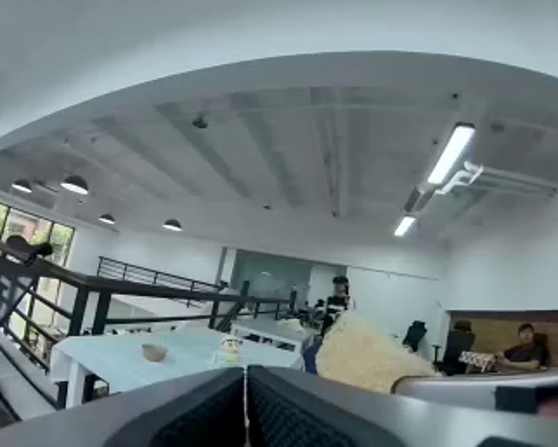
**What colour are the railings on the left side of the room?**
The railings are black.

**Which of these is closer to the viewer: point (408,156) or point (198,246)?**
point (408,156)

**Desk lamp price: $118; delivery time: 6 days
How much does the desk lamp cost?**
The desk lamp costs $118.

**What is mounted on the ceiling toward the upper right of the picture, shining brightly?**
It is a long, straight light fixture.

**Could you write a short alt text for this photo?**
A wide-angle view of a bright indoor workspace with tables, dark railings and a person seated at the right.

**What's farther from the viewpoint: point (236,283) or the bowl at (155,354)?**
point (236,283)

